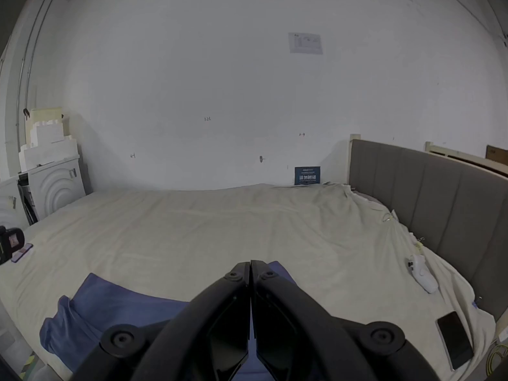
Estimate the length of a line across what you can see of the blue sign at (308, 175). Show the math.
Real span ≈ 17.6 cm
Edges: (294, 176), (320, 175)
Span in the image = √((320 - 294)² + (176 - 175)²) = 26 px
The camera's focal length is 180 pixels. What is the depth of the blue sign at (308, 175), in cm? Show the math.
Distance = focal length × real span / span in the image = 180 × 17.6 / 26 = 121.8 cm
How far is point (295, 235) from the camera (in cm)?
59.6
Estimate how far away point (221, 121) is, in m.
1.12
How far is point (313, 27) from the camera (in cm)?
89.7
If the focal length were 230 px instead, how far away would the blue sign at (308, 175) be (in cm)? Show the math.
Distance = focal length × real span / span in the image = 230 × 17.6 / 26 = 155.7 cm
